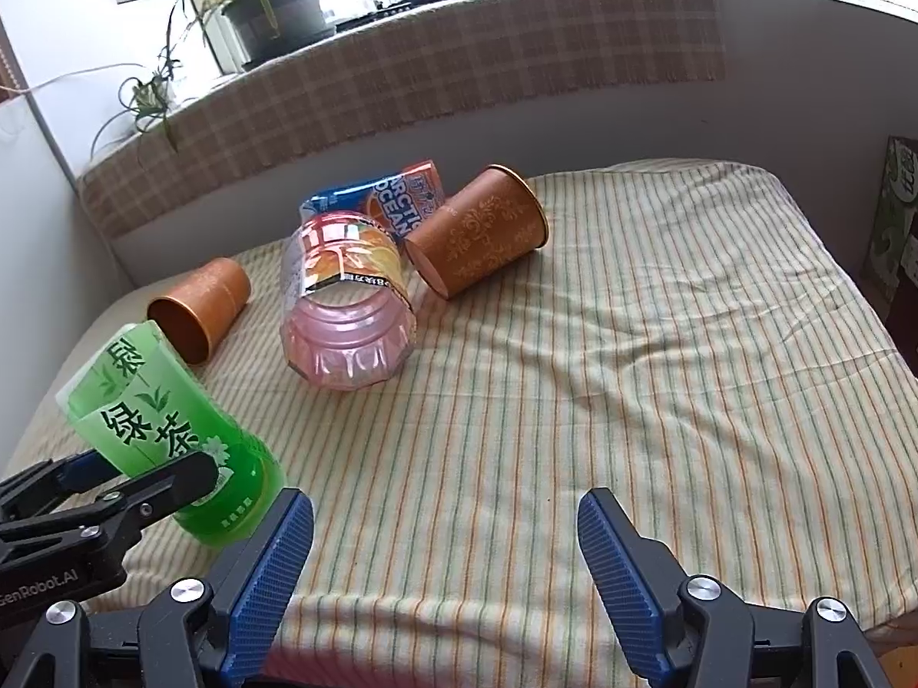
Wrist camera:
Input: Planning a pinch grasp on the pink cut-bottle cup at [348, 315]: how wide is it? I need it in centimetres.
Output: About 6.9 centimetres
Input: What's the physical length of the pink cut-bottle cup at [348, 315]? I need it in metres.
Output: About 0.115 metres
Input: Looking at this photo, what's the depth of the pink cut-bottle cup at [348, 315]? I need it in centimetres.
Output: About 25.3 centimetres
